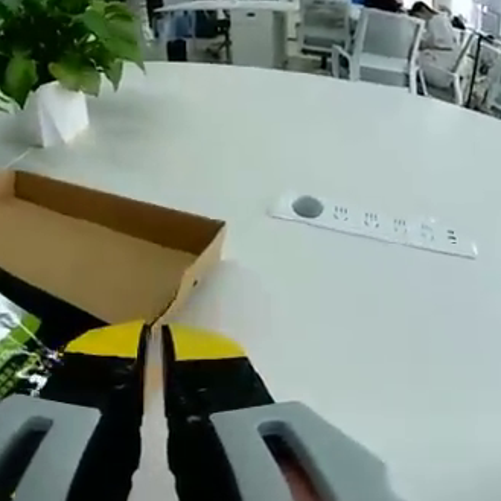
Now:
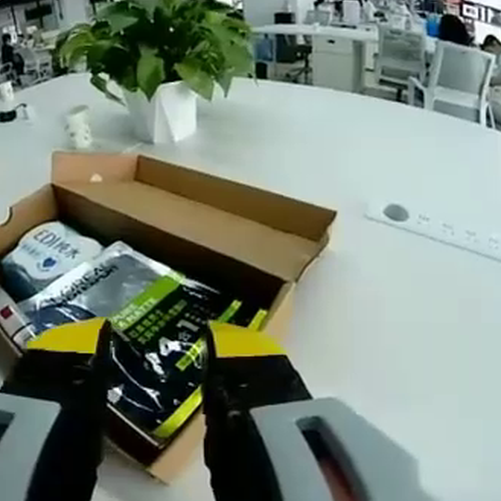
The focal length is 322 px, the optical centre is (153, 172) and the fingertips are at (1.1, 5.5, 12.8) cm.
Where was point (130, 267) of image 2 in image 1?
out of view
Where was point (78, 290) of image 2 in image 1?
out of view
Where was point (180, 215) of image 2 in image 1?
[55, 239]
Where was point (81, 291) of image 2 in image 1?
out of view
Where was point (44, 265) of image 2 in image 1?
out of view
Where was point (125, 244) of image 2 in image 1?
out of view
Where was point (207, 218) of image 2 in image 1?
[86, 239]
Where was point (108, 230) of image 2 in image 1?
out of view
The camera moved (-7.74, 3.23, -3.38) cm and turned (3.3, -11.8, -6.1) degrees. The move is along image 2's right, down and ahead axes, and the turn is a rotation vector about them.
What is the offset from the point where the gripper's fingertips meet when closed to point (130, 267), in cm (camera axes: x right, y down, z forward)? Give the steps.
In image 1: out of view, so can't triangulate
Estimated depth ≈ 27.0 cm
Right of the camera ≈ -2.0 cm
Down from the camera ≈ 8.2 cm
From the fingertips = (right, down, depth) - fingertips = (-2.0, 8.2, 27.0) - (1.1, 5.5, 12.8) = (-3.1, 2.7, 14.2) cm
Between the fingers? no
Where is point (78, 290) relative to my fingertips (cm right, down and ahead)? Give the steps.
In image 1: out of view, so can't triangulate
Estimated depth ≈ 24.7 cm
Right of the camera ≈ -6.2 cm
Down from the camera ≈ 9.6 cm
From the fingertips = (right, down, depth) - fingertips = (-6.2, 9.6, 24.7) - (1.1, 5.5, 12.8) = (-7.3, 4.1, 11.9) cm
Between the fingers? no
